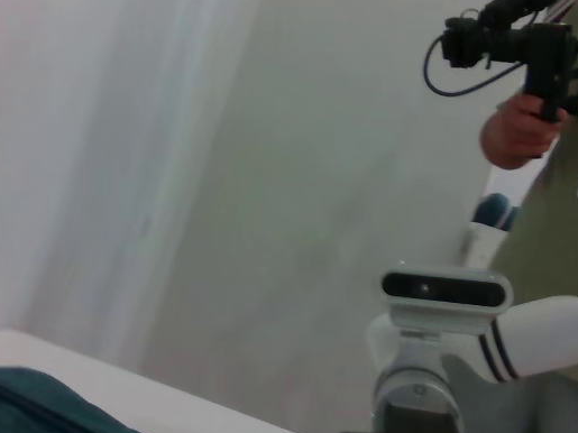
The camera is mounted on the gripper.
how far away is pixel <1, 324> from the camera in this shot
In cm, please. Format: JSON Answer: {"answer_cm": 82.5}
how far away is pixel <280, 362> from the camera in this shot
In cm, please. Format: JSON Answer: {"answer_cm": 158.5}
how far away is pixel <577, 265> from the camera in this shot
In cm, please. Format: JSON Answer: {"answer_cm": 89.8}
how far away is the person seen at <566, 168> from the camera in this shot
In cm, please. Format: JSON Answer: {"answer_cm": 94.3}
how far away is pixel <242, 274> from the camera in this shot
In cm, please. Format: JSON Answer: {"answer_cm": 157.1}
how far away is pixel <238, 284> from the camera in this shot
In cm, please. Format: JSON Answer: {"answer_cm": 157.1}
